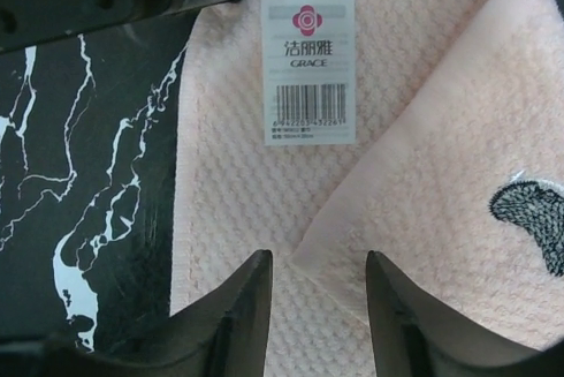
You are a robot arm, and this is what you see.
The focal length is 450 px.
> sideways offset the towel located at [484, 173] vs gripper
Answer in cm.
That's 5.7 cm right.
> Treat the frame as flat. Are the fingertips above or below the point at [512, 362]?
In the frame, the fingertips are above the point at [512, 362].
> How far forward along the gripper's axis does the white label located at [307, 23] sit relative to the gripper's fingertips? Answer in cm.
Roughly 6.9 cm ahead of the tips.
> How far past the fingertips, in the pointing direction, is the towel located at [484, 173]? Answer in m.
Approximately 0.026 m.
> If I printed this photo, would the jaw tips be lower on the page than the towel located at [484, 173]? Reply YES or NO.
YES.
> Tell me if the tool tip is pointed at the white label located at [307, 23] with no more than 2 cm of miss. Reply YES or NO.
NO
